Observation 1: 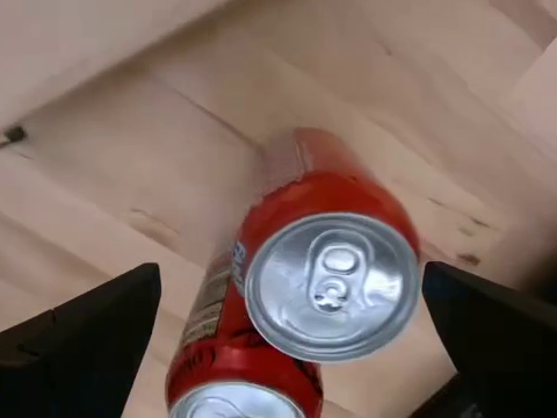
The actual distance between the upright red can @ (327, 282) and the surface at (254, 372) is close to 0.043 m.
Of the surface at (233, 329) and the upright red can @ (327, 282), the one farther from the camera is the surface at (233, 329).
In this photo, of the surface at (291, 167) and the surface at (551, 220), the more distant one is the surface at (551, 220).
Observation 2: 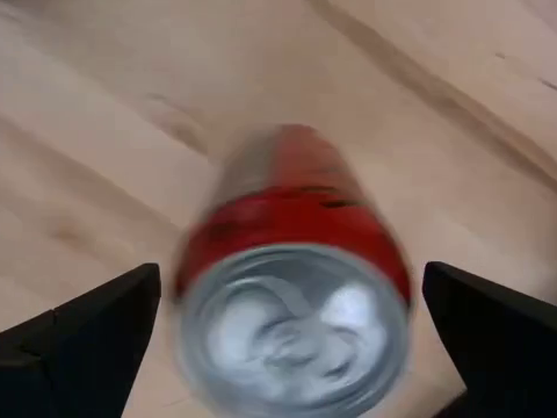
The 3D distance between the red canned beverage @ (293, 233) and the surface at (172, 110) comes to 0.131 m.
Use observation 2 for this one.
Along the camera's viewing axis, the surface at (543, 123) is 0.184 m out.
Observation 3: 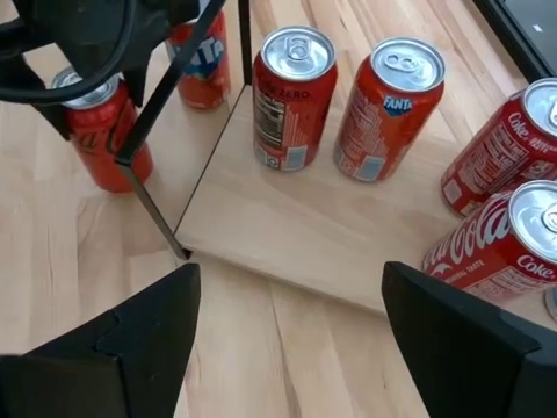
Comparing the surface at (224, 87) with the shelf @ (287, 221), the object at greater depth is the surface at (224, 87).
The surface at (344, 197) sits 0.367 m from the camera.
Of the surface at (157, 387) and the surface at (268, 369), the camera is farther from the surface at (268, 369).
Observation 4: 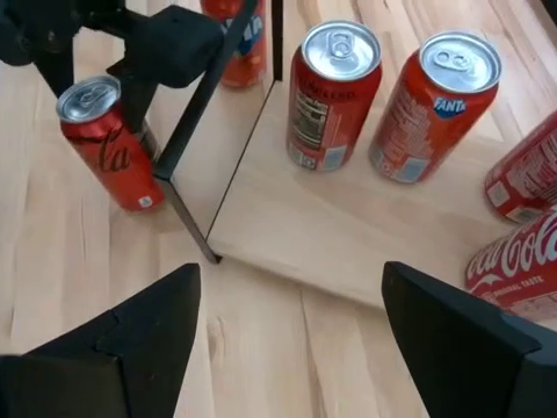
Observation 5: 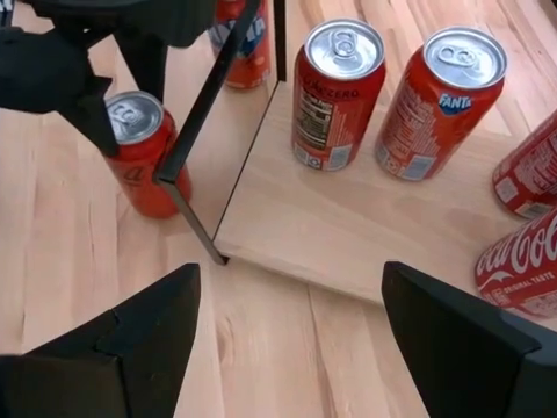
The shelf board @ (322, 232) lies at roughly 0.338 m from the camera.
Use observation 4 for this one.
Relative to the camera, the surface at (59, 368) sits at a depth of 0.044 m.
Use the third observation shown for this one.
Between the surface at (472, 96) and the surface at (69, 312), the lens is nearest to the surface at (69, 312).
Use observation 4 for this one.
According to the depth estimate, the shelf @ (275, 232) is 0.338 m from the camera.
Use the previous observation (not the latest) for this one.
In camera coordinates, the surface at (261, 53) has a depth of 0.417 m.
